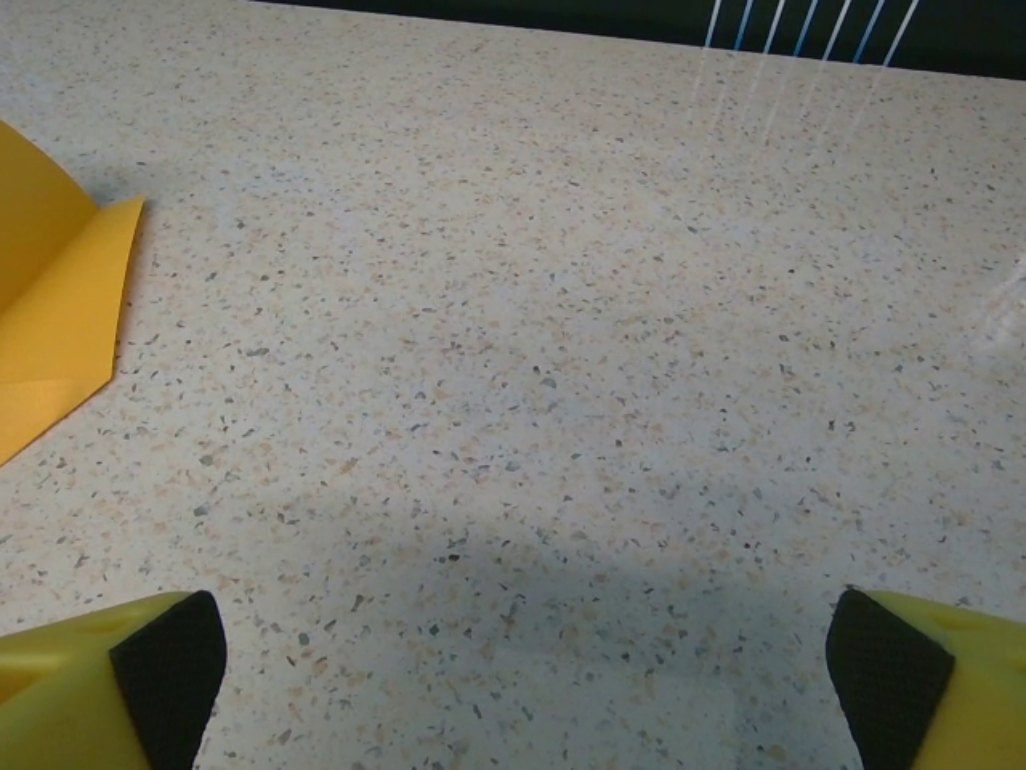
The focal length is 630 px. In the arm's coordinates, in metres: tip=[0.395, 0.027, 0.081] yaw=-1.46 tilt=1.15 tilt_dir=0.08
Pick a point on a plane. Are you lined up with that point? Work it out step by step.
Plane: at (48, 305)
Going straight down, the gripper lands at: (508, 731)
Gap right in the picture ~ -0.167 m
Gap up in the picture ~ 0.135 m
Picture right, in the arm's axes = (cos(yaw), sin(yaw)) = (cos(-1.46), sin(-1.46)) = (0.111, -0.994)
Picture up, in the arm's axes = (-sin(yaw), cos(yaw)) = (0.994, 0.111)
Move = gap right * picture right + gap up * picture up = -0.167 * (0.111, -0.994) + 0.135 * (0.994, 0.111) = (0.116, 0.181) m
New position = tip + move = (0.395, 0.027) + (0.116, 0.181) = (0.511, 0.208) m
Distance to move = sqrt(0.116**2 + 0.181**2) = 0.215 m
Lined up (within 0.02 m)? 0.215 >= 0.02, so no
